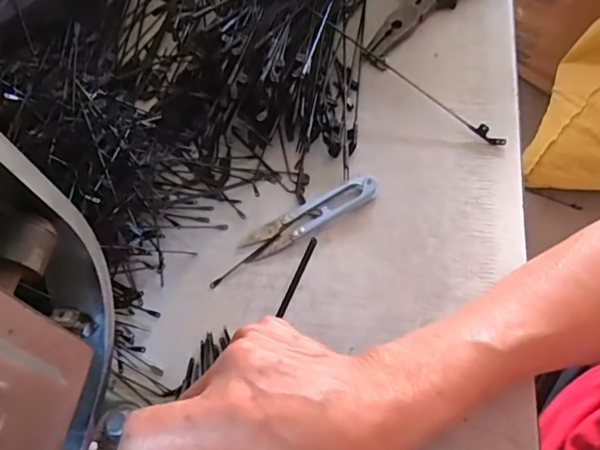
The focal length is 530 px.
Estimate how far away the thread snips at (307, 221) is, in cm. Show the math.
Opposite edges: (240, 249), (374, 178)
Actual size ~ 10.4 cm
Size in the image = sqrt((374 - 240)**2 + (249 - 178)**2) = 152 px
Depth = focal length * actual size / size in the image = 530 * 10.4 / 152 = 36.3 cm
